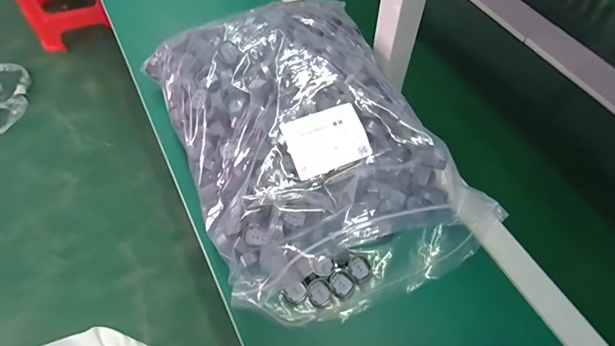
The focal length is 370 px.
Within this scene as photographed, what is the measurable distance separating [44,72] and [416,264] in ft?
5.421

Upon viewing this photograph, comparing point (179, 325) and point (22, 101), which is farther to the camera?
point (22, 101)

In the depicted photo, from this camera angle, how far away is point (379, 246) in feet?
1.479

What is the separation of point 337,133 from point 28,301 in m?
1.139

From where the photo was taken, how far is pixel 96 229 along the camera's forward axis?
1.185 m

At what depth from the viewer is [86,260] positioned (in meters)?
1.155

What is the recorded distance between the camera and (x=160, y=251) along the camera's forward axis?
3.761 feet

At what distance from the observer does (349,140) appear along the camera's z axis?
1.245 ft

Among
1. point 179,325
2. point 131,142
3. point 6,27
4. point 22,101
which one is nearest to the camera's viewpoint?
point 179,325

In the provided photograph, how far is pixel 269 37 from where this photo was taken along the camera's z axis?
445 mm

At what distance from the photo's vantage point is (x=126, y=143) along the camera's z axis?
4.209ft

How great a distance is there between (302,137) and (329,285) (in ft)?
0.561

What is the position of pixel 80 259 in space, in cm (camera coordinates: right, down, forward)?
(-66.0, 25.2, 115.5)

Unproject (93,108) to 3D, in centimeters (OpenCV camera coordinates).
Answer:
(-75.7, -23.4, 137.7)

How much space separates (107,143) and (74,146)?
10.8 centimetres

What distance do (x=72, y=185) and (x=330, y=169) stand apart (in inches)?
44.93

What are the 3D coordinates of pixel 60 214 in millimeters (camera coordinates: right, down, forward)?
(-744, 123, 1196)

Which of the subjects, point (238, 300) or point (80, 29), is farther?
point (80, 29)

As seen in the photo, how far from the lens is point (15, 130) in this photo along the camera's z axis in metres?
1.389

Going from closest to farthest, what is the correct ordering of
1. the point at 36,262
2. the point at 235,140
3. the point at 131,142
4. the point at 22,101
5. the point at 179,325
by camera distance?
1. the point at 235,140
2. the point at 179,325
3. the point at 36,262
4. the point at 131,142
5. the point at 22,101

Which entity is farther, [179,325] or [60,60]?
[60,60]

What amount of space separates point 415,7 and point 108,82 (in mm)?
1331

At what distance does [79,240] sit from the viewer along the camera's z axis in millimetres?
1174
